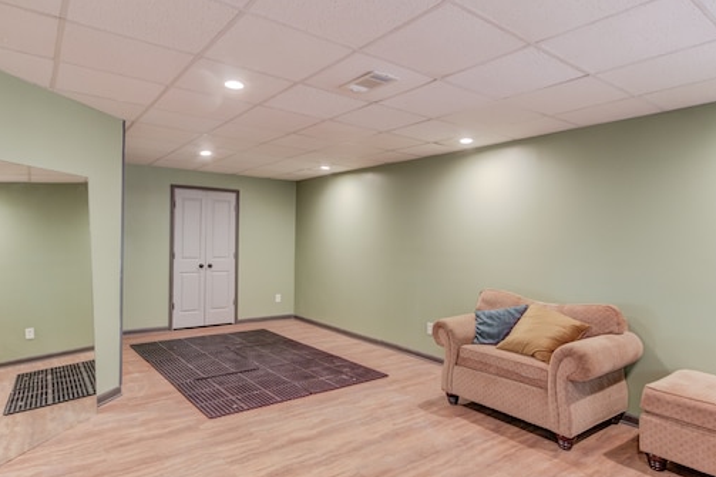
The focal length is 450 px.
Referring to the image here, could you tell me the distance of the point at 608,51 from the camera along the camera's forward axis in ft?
7.76

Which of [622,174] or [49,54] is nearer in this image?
[49,54]

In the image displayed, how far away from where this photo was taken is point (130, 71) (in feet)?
9.06

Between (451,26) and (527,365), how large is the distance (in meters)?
2.35

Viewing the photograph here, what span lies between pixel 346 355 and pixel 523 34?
163 inches

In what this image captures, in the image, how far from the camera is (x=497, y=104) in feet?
10.8

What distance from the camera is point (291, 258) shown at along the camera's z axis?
780 cm

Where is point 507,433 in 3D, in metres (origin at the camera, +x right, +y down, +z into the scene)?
(1.10, 1.43, 3.26)

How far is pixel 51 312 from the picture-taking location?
126 inches

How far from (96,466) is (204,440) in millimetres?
645

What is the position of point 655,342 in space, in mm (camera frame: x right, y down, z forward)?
(2279, 797, 3409)

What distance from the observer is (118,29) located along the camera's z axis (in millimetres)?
2202

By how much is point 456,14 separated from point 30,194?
293 cm

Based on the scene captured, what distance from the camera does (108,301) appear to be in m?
3.76

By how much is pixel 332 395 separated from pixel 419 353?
168 centimetres

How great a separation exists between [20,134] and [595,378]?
419 cm

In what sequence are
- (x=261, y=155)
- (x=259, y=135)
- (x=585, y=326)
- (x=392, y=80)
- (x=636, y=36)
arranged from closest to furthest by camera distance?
1. (x=636, y=36)
2. (x=392, y=80)
3. (x=585, y=326)
4. (x=259, y=135)
5. (x=261, y=155)

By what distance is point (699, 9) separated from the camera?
1.93m

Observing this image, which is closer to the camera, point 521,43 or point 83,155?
point 521,43

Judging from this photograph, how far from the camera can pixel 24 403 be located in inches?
118

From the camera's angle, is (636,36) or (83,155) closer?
(636,36)

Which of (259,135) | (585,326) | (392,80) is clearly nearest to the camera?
(392,80)

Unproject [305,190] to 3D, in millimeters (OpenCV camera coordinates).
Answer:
(-881, -811, 7588)
